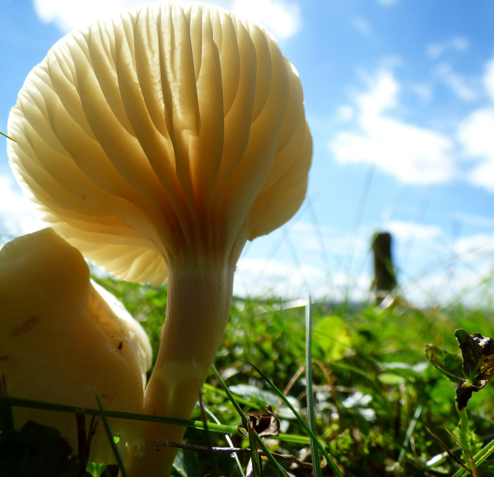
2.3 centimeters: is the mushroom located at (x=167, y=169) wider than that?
yes
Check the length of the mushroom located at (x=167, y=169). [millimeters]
My estimate is 85 millimeters.
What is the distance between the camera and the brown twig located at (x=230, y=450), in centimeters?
The depth is 8.4 centimeters.
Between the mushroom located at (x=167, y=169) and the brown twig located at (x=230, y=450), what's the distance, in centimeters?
About 5.0 centimeters.
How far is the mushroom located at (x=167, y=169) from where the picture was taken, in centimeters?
9.8 centimeters or so.
